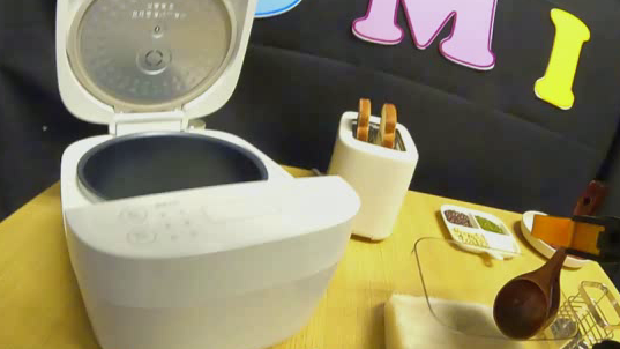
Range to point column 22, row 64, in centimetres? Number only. 65.3
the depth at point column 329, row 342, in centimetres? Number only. 36.0
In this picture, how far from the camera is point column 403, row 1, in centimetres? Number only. 71.0
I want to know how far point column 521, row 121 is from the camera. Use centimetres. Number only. 81.1
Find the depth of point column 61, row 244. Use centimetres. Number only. 40.3
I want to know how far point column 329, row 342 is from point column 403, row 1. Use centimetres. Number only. 73.8
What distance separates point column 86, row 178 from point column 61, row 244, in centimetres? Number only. 17.6
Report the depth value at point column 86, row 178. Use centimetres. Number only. 31.2
